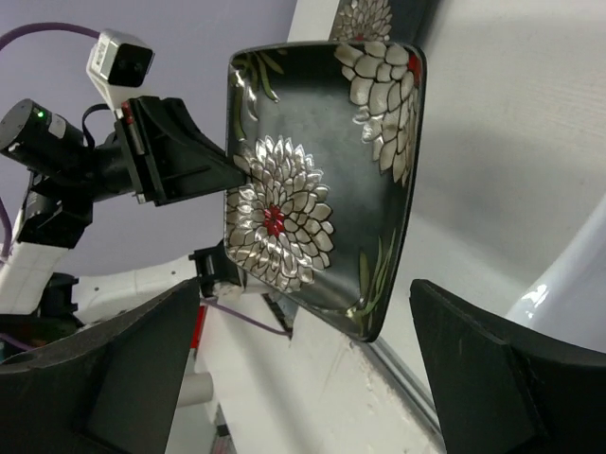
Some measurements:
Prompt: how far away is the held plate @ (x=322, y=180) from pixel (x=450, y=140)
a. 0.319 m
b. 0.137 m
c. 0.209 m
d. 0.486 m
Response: c. 0.209 m

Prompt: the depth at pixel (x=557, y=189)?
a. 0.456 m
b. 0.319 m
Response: b. 0.319 m

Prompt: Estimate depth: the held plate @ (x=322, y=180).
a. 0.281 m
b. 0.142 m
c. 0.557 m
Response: a. 0.281 m

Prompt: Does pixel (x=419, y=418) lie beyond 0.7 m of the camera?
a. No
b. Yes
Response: a. No

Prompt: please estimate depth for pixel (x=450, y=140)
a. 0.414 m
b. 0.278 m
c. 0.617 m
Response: a. 0.414 m

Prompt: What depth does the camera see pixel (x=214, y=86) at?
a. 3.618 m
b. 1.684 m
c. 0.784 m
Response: c. 0.784 m

